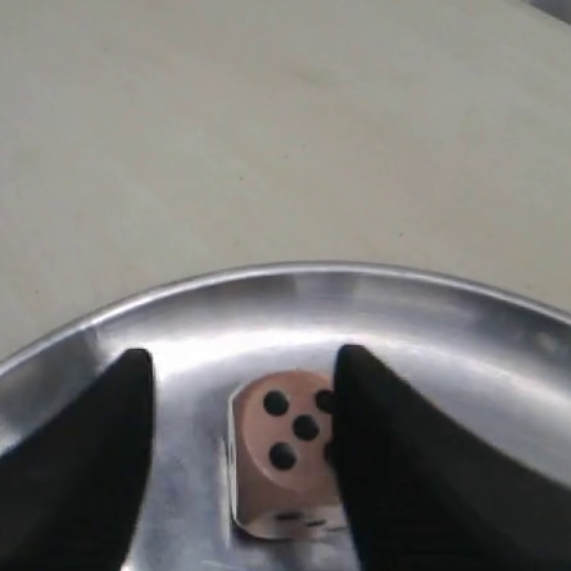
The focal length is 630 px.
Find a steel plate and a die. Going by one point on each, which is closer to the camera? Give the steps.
Steel plate: pixel (543, 383), depth ≈ 17.0 cm
Die: pixel (284, 495), depth ≈ 11.4 cm
Comparison: 11.4 < 17.0
Closer: die
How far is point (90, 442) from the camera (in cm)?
7.9
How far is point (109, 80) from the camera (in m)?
0.25
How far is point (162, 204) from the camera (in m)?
0.21
